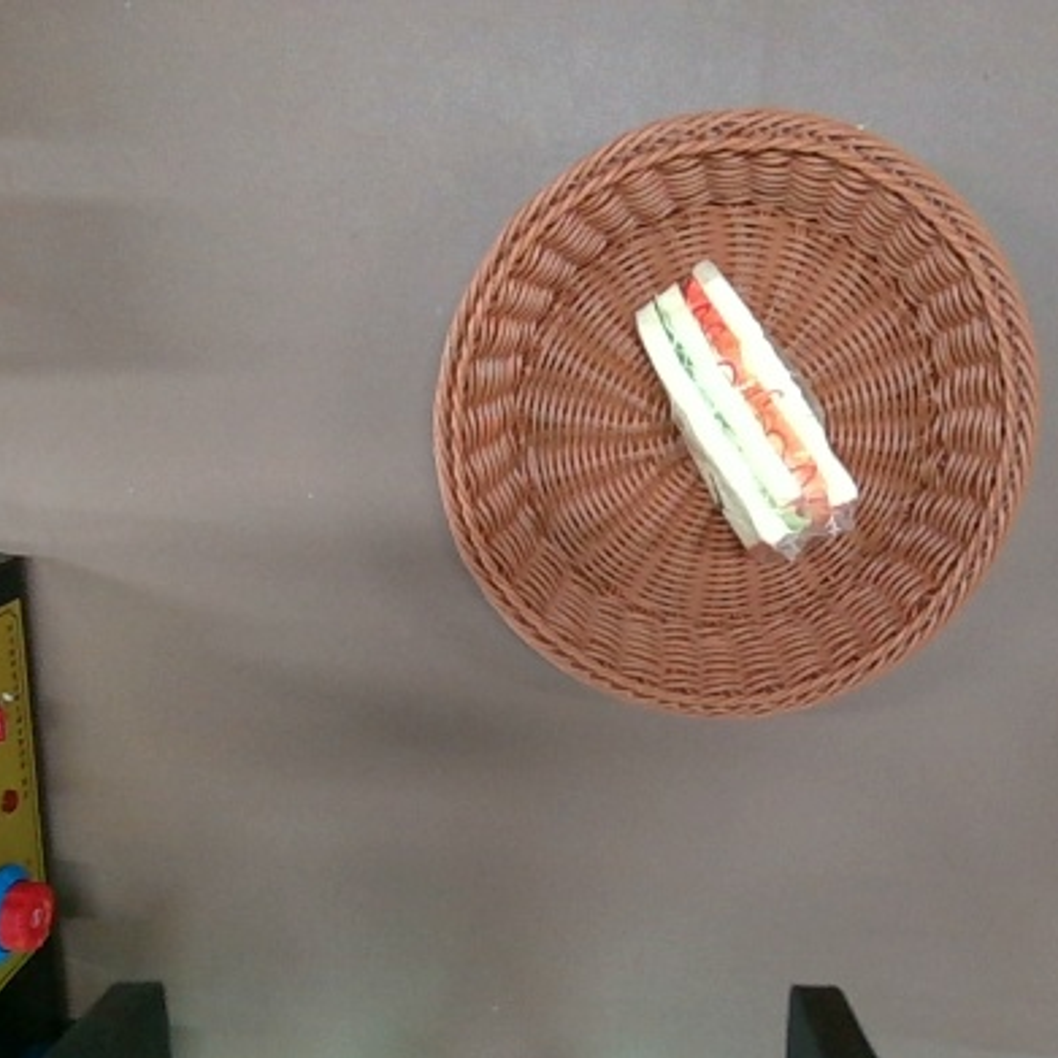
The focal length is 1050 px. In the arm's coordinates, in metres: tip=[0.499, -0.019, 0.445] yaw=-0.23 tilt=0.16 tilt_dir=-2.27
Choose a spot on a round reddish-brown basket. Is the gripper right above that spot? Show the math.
Round reddish-brown basket: at (558, 515)
Going straight down, the gripper lands at: (594, 518)
Error right in the image ≈ -0.020 m
Error up in the image ≈ 0.002 m
Image right, in the arm's axes = (cos(yaw), sin(yaw)) = (cos(-0.23), sin(-0.23)) = (0.974, -0.228)
Image up, in the arm's axes = (-sin(yaw), cos(yaw)) = (0.228, 0.974)
Move = error right · image right + error up · image up = -0.020 · (0.974, -0.228) + 0.002 · (0.228, 0.974) = (-0.019, 0.007) m
Goal = tip + move = (0.499, -0.019) + (-0.019, 0.007) = (0.480, -0.012) m
Distance to move = √((-0.019)² + 0.007²) = 0.02025 m
Lined up (within 0.02 m)? 0.02025 ≥ 0.02, so no
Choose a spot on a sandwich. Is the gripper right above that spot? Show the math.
Sandwich: at (748, 423)
Going straight down, the gripper lands at: (594, 518)
Error right in the image ≈ 0.072 m
Error up in the image ≈ 0.058 m
Image right, in the arm's axes = (cos(yaw), sin(yaw)) = (cos(-0.23), sin(-0.23)) = (0.974, -0.228)
Image up, in the arm's axes = (-sin(yaw), cos(yaw)) = (0.228, 0.974)
Move = error right · image right + error up · image up = 0.072 · (0.974, -0.228) + 0.058 · (0.228, 0.974) = (0.083, 0.040) m
Goal = tip + move = (0.499, -0.019) + (0.083, 0.040) = (0.582, 0.021) m
Distance to move = √(0.083² + 0.040²) = 0.092 m
Lined up (within 0.02 m)? 0.092 ≥ 0.02, so no
